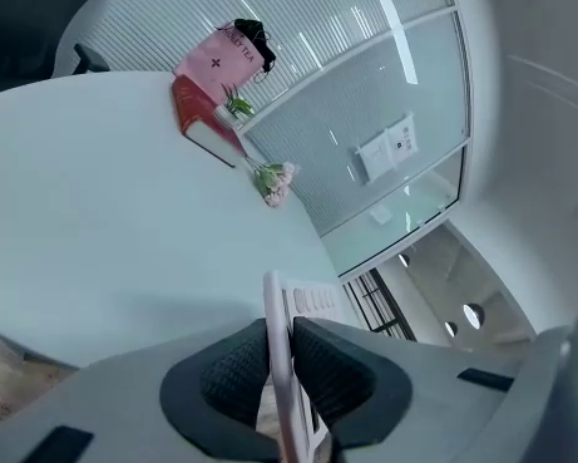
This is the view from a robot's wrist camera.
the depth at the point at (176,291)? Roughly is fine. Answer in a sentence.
From the viewpoint of this photo, the point at (176,291) is 15 cm away.
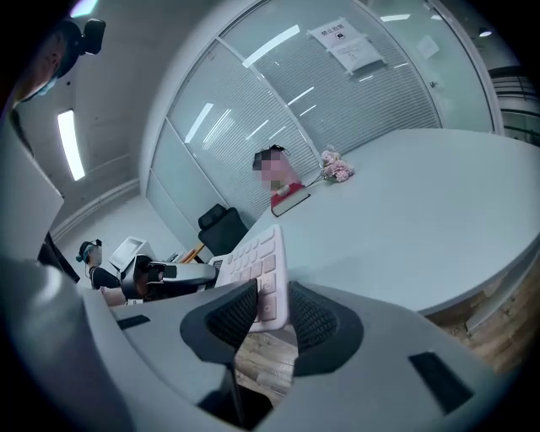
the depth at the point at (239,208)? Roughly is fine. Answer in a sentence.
From the viewpoint of this photo, the point at (239,208) is 146 cm away.
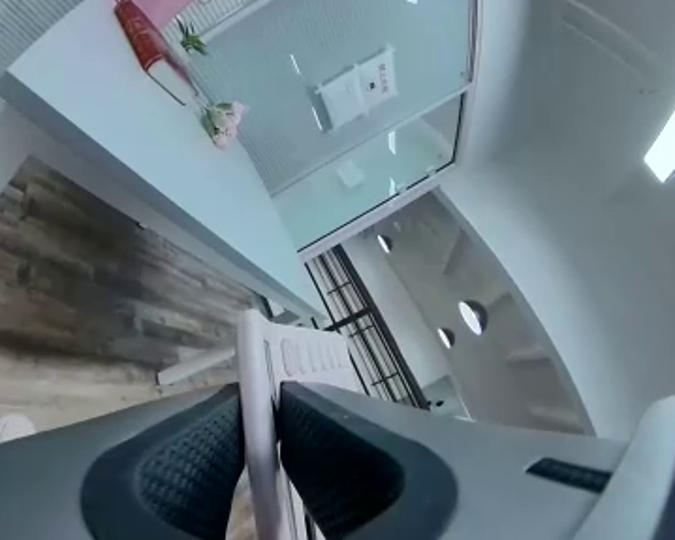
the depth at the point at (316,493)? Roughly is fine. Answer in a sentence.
From the viewpoint of this photo, the point at (316,493) is 8 cm away.
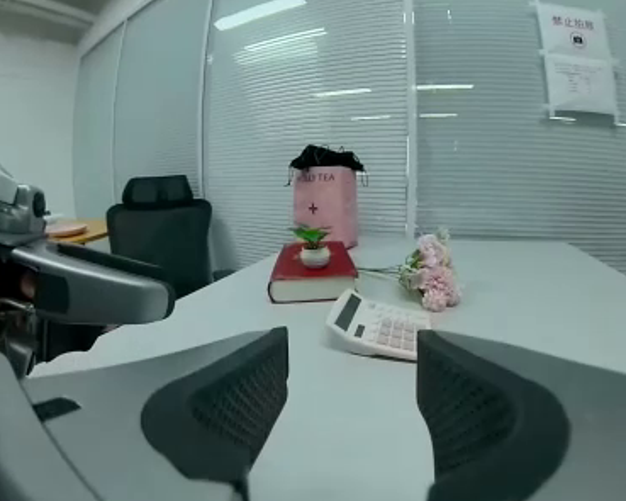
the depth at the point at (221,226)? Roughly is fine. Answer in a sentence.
From the viewpoint of this photo, the point at (221,226) is 138 cm away.
